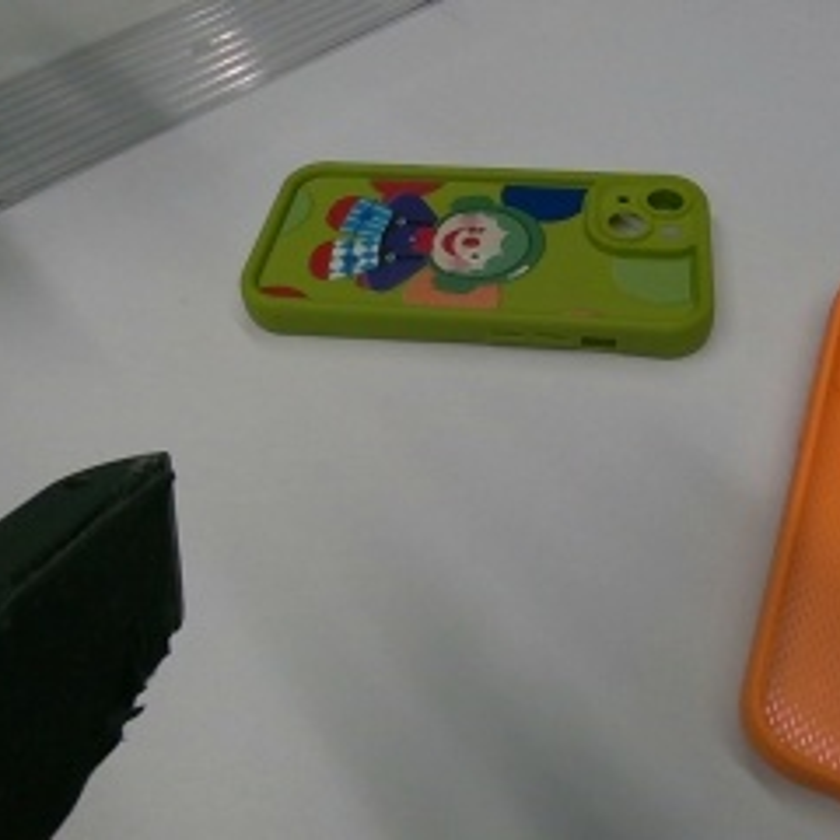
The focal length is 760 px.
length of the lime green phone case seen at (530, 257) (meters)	0.150
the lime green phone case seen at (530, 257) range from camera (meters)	0.249
